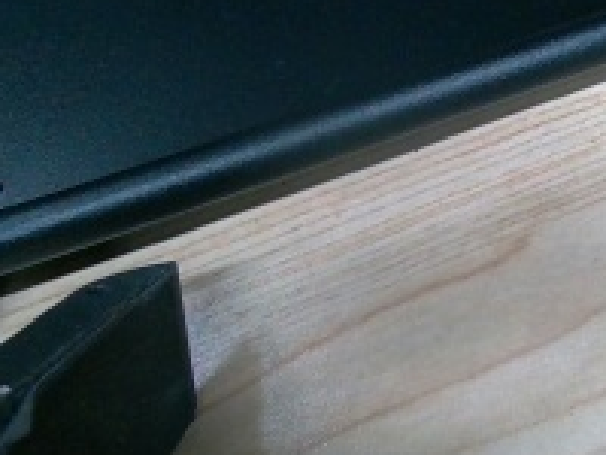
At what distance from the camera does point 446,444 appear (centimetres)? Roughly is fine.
14 centimetres
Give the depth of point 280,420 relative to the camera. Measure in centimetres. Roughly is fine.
16 centimetres
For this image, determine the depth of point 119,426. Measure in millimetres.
93 millimetres
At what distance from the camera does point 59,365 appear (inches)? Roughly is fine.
3 inches
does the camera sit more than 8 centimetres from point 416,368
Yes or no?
yes
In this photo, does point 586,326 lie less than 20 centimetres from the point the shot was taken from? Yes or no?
yes
